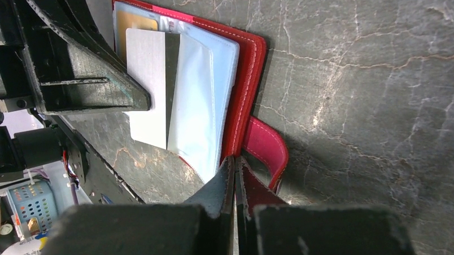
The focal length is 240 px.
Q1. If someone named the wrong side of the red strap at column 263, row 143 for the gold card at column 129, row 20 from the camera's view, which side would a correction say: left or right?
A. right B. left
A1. B

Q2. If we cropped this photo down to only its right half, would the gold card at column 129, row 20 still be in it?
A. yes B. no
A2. B

